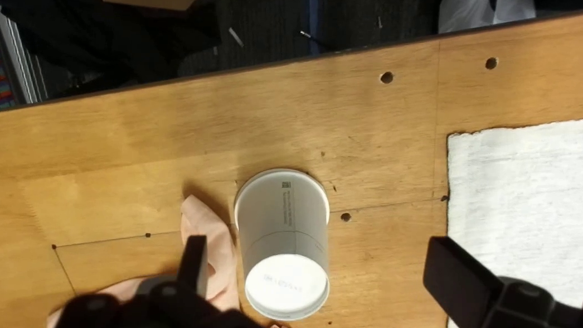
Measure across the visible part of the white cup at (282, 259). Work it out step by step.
Actual size ≈ 13.1 cm
Opposite edges: (282, 169), (282, 319)
Size in pixels = 319 − 169 = 150 px
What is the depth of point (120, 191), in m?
0.396
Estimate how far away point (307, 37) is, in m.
1.115
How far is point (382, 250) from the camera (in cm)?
41.1
